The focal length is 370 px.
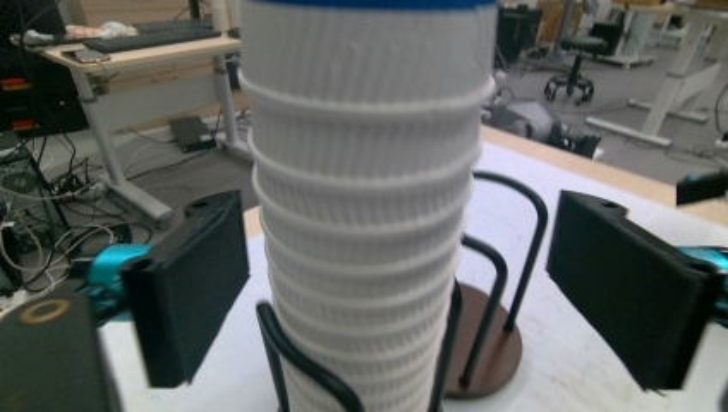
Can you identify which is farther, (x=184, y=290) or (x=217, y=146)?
(x=217, y=146)

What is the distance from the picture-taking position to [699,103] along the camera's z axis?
8.707ft

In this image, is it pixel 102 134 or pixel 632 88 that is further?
pixel 632 88

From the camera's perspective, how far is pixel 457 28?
0.09 m

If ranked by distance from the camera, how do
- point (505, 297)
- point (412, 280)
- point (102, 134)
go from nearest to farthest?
1. point (412, 280)
2. point (505, 297)
3. point (102, 134)

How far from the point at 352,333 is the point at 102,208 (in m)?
1.79

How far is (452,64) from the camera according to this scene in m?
0.09

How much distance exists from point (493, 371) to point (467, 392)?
0.03m

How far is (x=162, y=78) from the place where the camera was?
1.65 m

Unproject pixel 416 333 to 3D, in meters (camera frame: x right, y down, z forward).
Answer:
(0.019, 0.047, 0.136)

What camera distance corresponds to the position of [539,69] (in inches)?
142.79

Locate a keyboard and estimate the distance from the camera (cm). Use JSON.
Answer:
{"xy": [141, 33], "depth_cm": 135.5}

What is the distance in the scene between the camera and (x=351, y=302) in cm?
11.9

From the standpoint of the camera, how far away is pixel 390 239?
0.349 ft

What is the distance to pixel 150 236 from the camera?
142.5cm

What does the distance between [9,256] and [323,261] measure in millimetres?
1590

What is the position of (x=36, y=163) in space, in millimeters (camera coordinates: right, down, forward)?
(-1120, -144, 1264)

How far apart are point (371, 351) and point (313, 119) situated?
0.09 m
